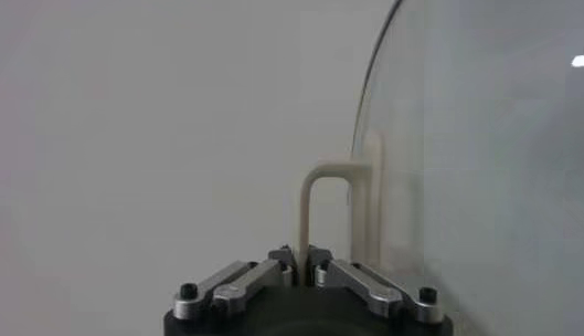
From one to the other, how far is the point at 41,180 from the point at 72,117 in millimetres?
114

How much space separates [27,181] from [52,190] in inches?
1.80

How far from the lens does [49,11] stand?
0.580m

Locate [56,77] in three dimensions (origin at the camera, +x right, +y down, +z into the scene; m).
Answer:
(-0.385, -0.147, 0.579)

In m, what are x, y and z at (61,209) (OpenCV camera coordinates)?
(-0.374, 0.067, 0.577)

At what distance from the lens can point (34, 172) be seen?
1.897 ft

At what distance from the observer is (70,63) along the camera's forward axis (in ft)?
1.900

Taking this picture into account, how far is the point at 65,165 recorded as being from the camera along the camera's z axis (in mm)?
576

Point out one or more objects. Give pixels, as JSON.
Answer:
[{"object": "glass", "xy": [503, 179]}, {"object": "handle", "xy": [329, 170]}]

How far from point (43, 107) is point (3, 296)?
314mm

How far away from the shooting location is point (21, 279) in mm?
579

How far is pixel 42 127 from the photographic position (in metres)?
0.578

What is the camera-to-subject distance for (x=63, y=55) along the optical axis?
580 mm

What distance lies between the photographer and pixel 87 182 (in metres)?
0.575

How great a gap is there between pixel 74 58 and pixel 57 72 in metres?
0.036
